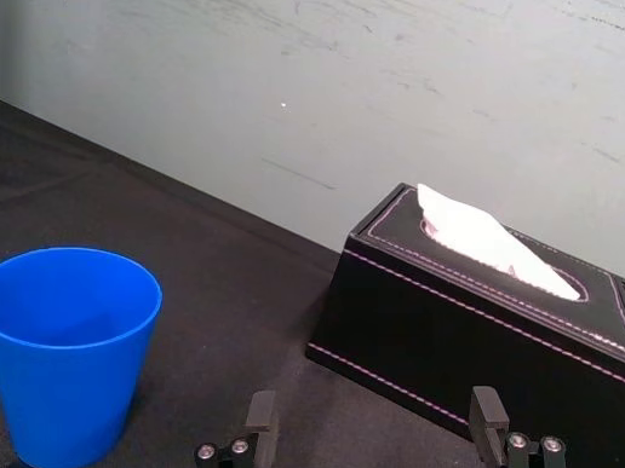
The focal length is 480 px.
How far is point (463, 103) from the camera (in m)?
0.600
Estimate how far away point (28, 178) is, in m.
0.395
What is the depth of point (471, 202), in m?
0.642
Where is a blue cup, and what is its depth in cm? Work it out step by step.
Location: (66, 315)
Opposite edges: (52, 248), (110, 449)
Size in pixels = √((110 − 52)² + (449 − 248)²) = 209 px
Real size ≈ 9.4 cm
Distance = focal length × real size / size in pixels = 480 × 9.4 / 209 = 21.6 cm
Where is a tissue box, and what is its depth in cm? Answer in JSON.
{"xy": [614, 370], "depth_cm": 24.3}
